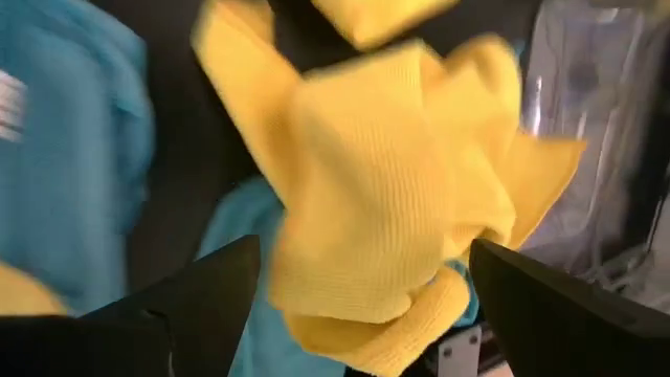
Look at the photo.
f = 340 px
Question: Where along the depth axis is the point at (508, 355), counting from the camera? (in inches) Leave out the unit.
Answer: 3.4

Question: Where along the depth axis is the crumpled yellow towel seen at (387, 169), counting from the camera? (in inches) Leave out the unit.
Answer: 5.0

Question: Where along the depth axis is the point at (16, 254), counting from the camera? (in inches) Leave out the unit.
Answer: 5.3

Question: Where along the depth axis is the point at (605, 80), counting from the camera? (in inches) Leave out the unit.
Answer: 12.5

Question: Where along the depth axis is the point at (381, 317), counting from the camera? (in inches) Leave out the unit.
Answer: 5.3

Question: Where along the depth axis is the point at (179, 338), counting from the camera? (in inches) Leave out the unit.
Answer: 2.3

